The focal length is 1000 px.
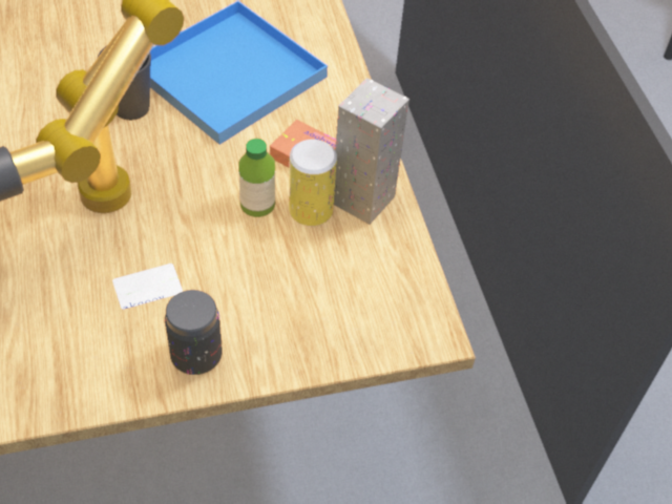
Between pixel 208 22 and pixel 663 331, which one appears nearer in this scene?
pixel 663 331

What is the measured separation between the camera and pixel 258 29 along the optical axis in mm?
1737

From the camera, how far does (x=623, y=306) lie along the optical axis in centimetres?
152.9

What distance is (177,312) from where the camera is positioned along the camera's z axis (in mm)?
1241

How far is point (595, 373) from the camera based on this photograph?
1666 mm

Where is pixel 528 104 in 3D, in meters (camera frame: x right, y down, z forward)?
(0.342, -0.262, 1.770)

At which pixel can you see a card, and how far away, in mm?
(147, 286), 1392 mm

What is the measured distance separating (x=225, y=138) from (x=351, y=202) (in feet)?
0.797

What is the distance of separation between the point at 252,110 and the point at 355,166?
283 mm

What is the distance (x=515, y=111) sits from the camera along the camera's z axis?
6.031 ft

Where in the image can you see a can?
(312, 182)

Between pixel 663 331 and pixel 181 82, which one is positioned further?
pixel 181 82

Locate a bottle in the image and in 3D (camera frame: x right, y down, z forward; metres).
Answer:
(256,180), at (-0.112, -0.102, 1.415)

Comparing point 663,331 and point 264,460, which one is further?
point 264,460

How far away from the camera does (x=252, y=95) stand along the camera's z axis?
163.5 cm

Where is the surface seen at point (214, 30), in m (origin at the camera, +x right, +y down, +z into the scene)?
(-0.210, -0.383, 1.729)

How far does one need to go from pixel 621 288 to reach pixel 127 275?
2.428 feet

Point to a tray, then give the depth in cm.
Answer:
(232, 71), 166.7 cm

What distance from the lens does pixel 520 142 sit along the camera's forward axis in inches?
72.29

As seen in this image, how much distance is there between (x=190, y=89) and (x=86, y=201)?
0.962ft

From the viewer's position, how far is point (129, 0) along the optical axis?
4.279 ft
